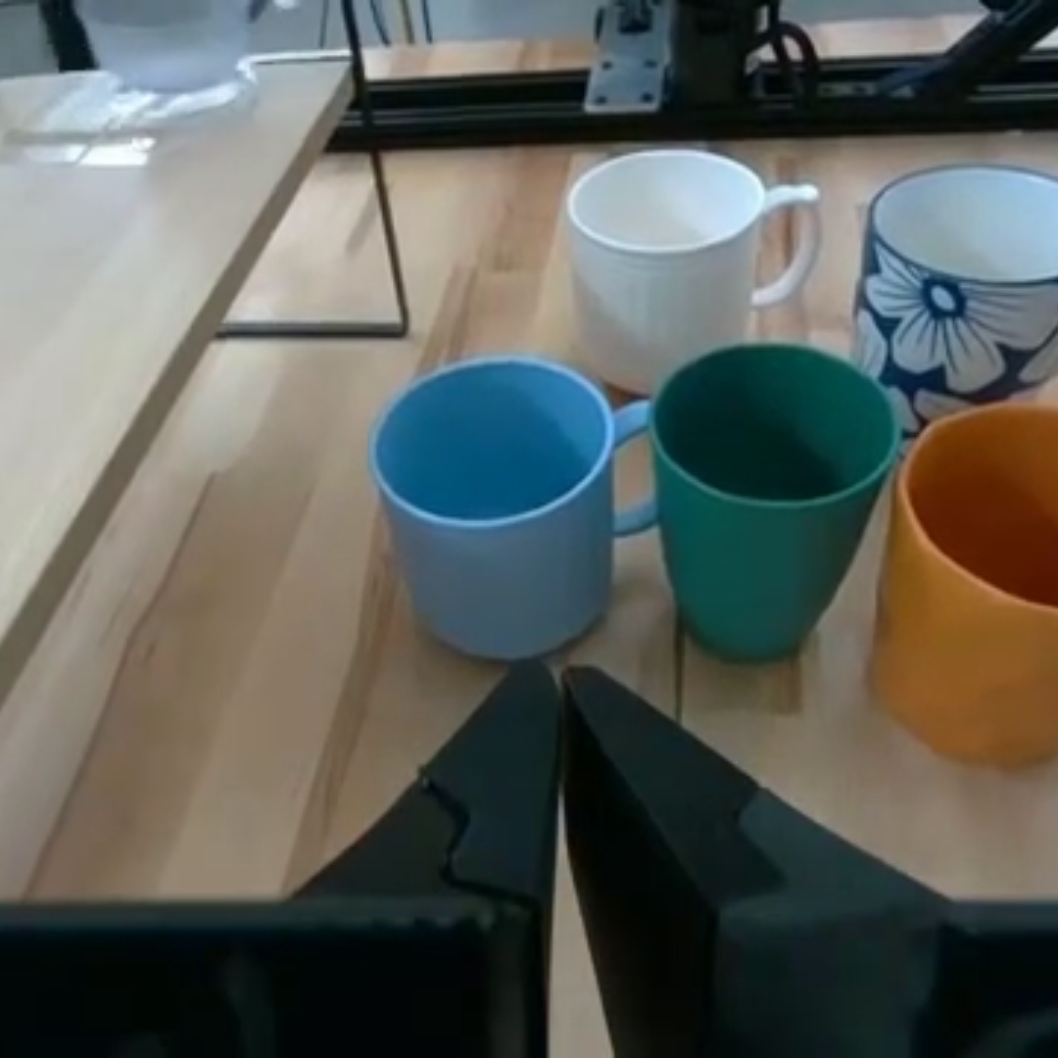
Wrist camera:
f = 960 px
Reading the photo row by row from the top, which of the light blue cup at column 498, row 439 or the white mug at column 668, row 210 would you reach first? the white mug
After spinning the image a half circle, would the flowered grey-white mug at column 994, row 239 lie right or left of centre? left
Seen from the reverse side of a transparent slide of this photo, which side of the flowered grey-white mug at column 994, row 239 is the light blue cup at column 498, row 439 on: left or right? right
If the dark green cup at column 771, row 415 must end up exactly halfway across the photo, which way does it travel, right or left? left
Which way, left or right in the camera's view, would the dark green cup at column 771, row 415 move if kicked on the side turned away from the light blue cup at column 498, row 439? left
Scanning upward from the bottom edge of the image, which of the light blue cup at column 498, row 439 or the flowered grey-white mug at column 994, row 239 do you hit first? the light blue cup
